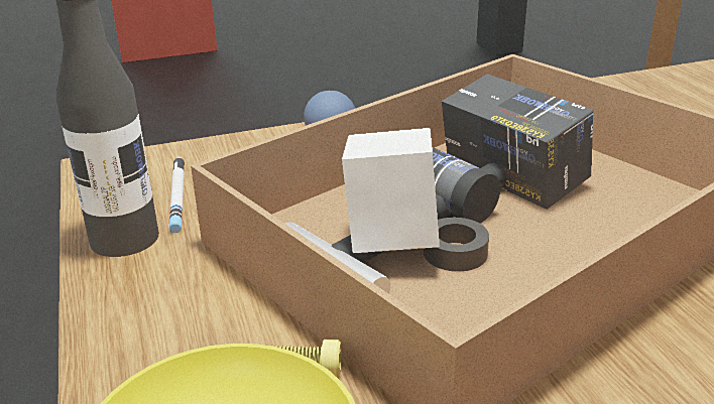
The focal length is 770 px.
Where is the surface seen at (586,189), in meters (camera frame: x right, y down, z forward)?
(0.216, -0.011, 0.728)

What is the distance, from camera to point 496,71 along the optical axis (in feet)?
2.733

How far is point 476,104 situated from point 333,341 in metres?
0.309

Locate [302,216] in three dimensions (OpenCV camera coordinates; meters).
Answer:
(-0.050, 0.013, 0.697)

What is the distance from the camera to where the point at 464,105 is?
28.60 inches

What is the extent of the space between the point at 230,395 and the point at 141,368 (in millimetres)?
81

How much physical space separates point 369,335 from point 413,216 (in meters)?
0.123

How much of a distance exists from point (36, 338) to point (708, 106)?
146.7cm

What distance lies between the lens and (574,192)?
0.723 metres

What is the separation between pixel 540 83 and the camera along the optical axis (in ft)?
2.709

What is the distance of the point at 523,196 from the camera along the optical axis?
2.344ft

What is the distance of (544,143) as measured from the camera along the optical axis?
2.161 ft

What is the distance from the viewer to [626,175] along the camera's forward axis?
750mm

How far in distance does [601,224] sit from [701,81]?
15.88 inches

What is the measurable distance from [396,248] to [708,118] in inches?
12.50

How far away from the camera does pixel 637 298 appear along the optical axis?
563 mm

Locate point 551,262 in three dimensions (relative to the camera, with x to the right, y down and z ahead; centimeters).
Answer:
(15.7, 4.9, 62.5)

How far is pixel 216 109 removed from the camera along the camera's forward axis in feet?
9.418
